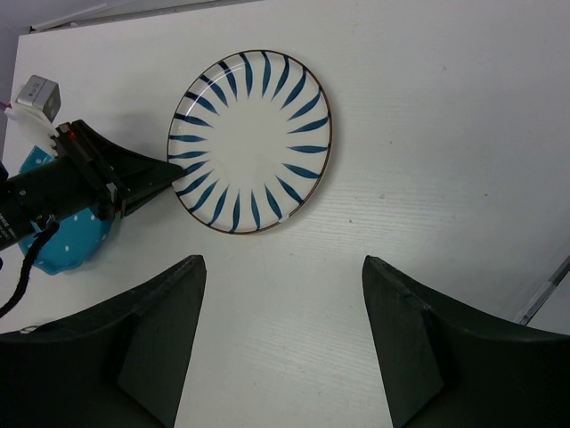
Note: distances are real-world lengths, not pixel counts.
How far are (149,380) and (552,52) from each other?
37.5cm

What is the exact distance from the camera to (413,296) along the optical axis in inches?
3.75

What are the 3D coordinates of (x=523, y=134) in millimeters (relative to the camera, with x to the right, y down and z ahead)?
(205, -67, 295)

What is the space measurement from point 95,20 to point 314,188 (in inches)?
17.36

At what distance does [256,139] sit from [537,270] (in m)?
0.288

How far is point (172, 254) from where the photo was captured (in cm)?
42.5

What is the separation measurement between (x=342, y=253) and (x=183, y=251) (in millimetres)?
192

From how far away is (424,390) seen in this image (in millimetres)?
82

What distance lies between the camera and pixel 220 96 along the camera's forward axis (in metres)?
0.409

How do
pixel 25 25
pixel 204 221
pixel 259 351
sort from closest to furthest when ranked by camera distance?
1. pixel 259 351
2. pixel 204 221
3. pixel 25 25

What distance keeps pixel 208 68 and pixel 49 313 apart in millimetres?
411

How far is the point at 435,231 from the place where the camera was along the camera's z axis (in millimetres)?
316

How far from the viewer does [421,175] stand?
32.4 centimetres

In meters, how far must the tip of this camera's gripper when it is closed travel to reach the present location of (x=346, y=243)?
0.207

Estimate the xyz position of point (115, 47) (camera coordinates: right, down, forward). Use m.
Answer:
(-0.235, -0.233, 0.491)

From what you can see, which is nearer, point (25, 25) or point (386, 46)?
point (386, 46)

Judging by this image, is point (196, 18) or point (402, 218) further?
point (196, 18)

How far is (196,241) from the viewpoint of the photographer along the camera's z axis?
0.413m

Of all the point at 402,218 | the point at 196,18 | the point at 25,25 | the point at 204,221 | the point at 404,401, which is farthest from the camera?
the point at 25,25

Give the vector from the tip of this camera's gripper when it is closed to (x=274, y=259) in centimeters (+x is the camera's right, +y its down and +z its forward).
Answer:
(-0.8, 2.9, 22.4)

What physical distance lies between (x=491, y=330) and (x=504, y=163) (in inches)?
11.16

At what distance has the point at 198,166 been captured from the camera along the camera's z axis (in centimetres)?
41.3

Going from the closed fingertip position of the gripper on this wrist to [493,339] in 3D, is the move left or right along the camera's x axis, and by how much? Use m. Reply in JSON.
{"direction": "right", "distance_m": 0.034}

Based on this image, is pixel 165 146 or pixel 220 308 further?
pixel 165 146

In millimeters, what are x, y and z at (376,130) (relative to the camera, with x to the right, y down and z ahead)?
(92, -80, 343)

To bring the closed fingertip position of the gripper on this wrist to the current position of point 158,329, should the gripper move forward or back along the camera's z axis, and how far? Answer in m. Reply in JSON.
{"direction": "back", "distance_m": 0.052}

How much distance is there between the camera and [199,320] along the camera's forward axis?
0.403 metres
